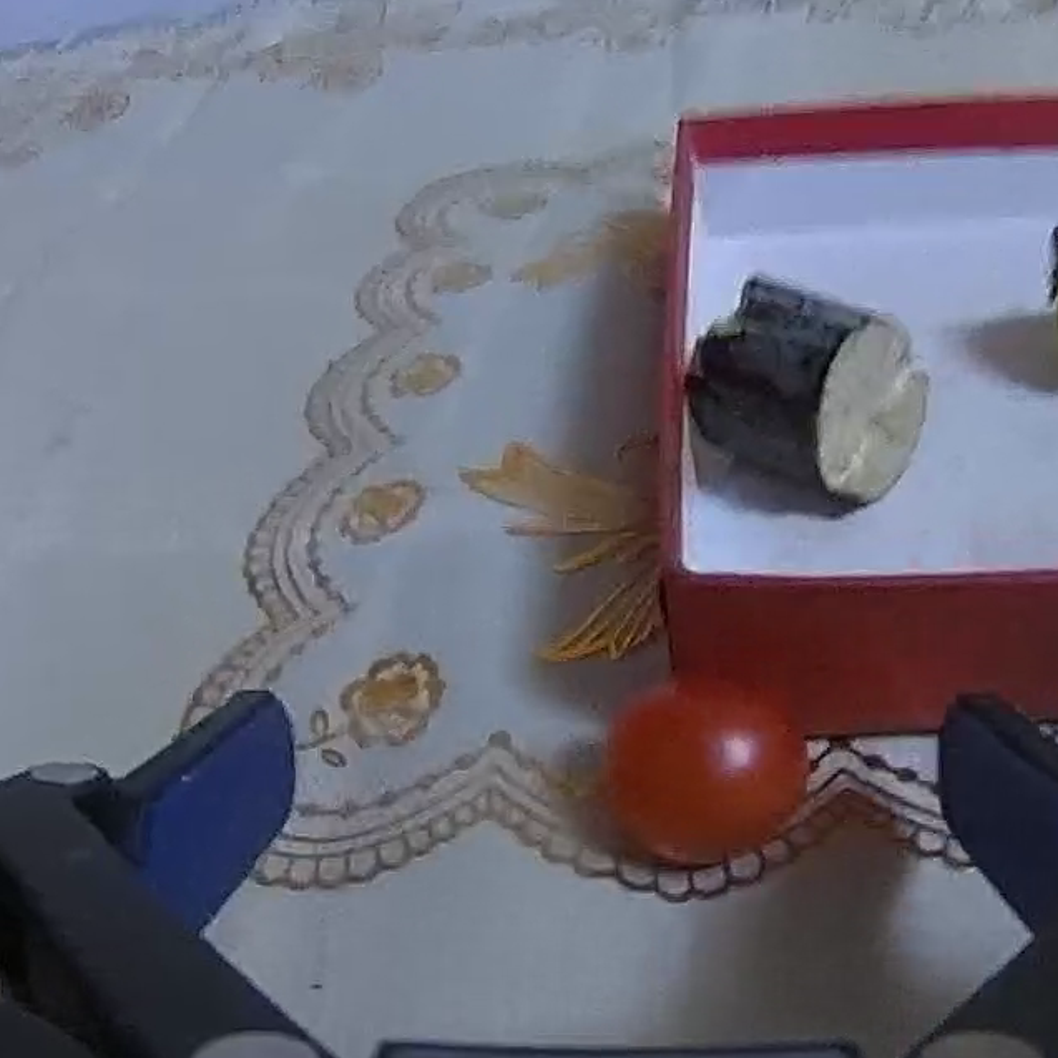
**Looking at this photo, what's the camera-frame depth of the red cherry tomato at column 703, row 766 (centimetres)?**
The camera is 16.0 centimetres from the red cherry tomato at column 703, row 766.

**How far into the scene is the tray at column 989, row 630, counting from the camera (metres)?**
Looks like 0.167 metres.

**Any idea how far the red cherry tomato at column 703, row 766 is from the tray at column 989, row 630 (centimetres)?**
I'd say 4.5 centimetres.

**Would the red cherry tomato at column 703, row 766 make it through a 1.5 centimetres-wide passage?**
No

